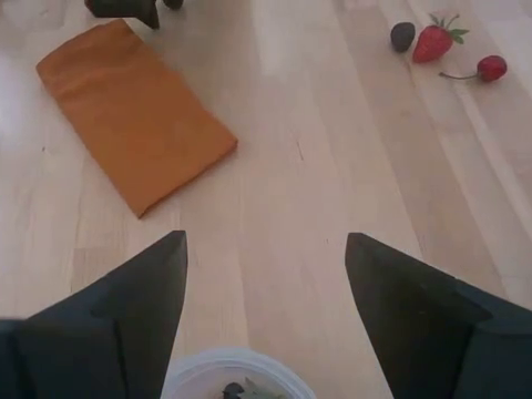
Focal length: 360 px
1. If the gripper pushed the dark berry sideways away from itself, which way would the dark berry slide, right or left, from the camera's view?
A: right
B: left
A: right
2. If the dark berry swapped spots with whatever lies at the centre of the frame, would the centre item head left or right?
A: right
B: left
A: right
